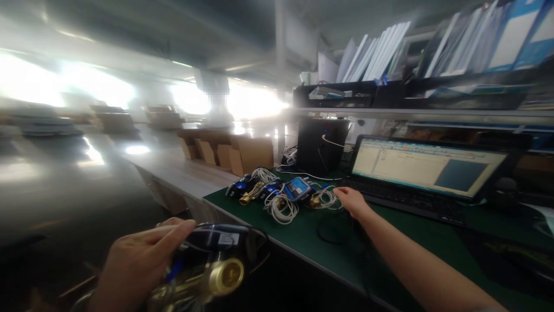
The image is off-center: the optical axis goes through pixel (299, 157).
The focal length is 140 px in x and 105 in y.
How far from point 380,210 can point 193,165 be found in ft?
3.86

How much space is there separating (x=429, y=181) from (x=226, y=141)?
40.55 inches

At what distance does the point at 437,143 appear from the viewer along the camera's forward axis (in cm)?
49.8

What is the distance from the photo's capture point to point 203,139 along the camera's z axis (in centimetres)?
89.3

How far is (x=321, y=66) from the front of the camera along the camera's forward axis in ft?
1.92

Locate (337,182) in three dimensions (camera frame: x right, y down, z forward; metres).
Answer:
(0.187, 0.164, 0.675)

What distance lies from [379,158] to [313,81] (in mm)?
542

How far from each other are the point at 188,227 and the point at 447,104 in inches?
29.21

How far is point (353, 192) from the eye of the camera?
1.255 feet

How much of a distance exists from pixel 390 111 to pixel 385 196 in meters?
0.45

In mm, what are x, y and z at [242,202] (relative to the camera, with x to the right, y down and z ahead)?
(-214, 225, 507)

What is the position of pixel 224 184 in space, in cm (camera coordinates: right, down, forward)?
(-36.8, 17.8, 66.6)

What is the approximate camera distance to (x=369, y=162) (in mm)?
618

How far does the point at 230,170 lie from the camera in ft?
2.84

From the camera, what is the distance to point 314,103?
24.45 inches

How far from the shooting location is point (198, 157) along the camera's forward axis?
3.421ft

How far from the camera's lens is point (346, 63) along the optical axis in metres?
0.53
